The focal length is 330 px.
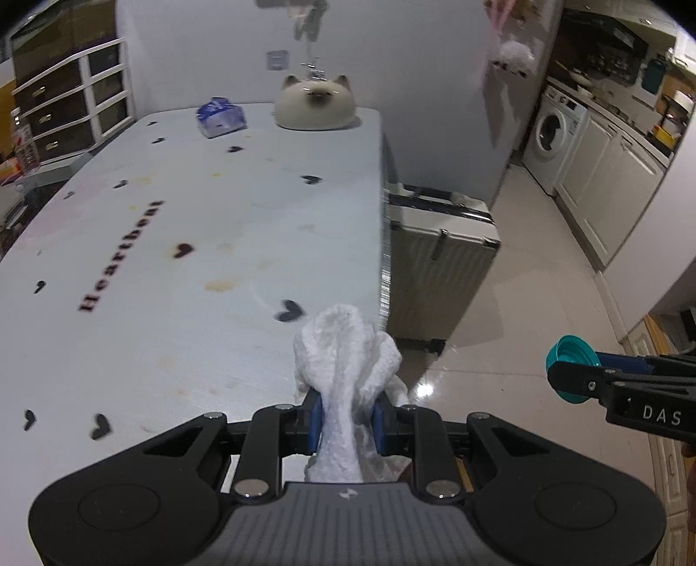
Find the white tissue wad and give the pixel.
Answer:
(344, 348)

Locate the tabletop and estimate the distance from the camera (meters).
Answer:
(174, 270), 0.345 meters

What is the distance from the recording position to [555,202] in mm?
2046

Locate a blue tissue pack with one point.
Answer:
(220, 118)

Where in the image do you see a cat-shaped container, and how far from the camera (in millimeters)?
(316, 107), 551 millimeters

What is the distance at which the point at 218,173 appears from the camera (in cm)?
47.8

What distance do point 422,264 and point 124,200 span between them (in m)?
0.714

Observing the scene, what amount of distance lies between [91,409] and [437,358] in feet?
3.643

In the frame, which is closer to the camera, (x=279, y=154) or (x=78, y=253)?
(x=78, y=253)

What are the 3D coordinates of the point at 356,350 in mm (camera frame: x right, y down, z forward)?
(4, 14, 140)

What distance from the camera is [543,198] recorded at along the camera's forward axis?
207.0cm

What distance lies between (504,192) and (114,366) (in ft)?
7.872

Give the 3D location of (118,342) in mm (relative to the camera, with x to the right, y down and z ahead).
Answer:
(-242, 26, 281)

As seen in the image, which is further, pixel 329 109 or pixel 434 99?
pixel 434 99

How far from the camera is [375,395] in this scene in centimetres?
12.9

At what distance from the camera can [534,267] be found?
5.067 ft

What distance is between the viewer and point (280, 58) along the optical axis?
613mm

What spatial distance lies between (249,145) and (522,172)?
260.6 centimetres

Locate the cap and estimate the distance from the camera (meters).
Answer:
(573, 350), 0.194 meters

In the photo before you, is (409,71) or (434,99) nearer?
(409,71)

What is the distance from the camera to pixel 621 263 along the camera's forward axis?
1.309 meters

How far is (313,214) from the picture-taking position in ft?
1.376
